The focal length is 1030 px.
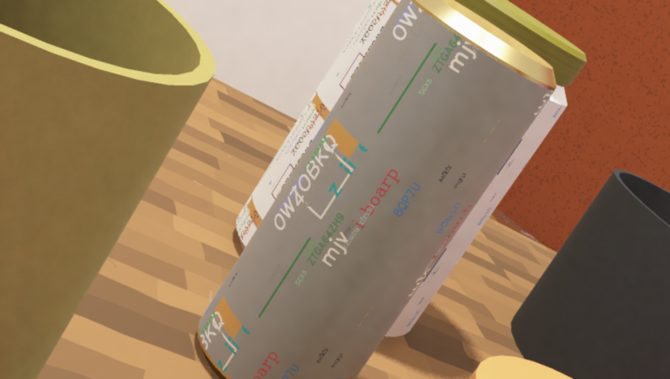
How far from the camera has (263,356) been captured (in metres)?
0.311

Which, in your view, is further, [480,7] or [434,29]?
[480,7]

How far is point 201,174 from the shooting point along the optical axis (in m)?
0.474

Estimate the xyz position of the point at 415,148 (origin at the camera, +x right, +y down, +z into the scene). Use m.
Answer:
(0.023, -0.011, 0.289)

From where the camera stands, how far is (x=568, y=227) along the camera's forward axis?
3780 millimetres

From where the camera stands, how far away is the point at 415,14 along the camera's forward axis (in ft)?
0.951

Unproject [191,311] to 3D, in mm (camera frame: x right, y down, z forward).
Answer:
(-49, 42, 350)

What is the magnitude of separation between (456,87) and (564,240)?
11.816 ft

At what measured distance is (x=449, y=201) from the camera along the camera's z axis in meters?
0.298

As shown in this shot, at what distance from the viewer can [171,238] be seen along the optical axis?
39.3 centimetres

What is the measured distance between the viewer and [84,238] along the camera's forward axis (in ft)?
0.543

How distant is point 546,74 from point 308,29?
158.0cm

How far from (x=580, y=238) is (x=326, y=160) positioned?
241 mm

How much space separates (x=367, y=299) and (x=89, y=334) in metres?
0.082

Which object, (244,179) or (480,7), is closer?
(480,7)

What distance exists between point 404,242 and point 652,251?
201 millimetres

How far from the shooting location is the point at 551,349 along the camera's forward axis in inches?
19.22

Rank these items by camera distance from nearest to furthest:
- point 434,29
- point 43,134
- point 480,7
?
point 43,134 < point 434,29 < point 480,7

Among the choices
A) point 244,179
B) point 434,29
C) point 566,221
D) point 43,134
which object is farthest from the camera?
point 566,221

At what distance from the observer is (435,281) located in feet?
1.346

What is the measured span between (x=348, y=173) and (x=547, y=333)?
233 mm

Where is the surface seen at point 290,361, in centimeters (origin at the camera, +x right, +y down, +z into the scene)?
(-1.3, 5.2, 31.0)

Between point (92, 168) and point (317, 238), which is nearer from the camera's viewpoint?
point (92, 168)
